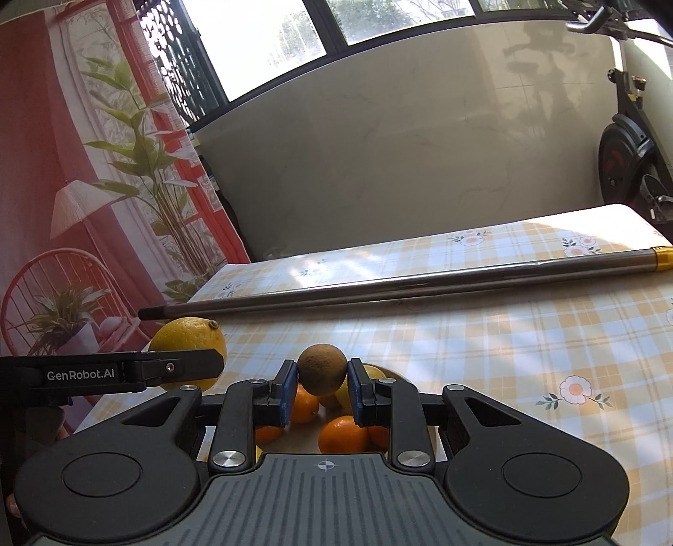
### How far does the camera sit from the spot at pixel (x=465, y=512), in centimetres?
About 4.0 cm.

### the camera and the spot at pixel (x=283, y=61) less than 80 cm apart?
No.

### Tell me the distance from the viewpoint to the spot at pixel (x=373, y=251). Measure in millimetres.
Roughly 546 mm from the viewpoint.

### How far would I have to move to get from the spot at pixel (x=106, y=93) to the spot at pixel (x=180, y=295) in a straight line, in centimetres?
roughly 77.6 cm

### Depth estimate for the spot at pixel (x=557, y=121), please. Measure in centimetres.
The camera is 91.9 cm from the spot at pixel (x=557, y=121).

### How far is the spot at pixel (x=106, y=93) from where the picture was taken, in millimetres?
About 695 mm from the camera.

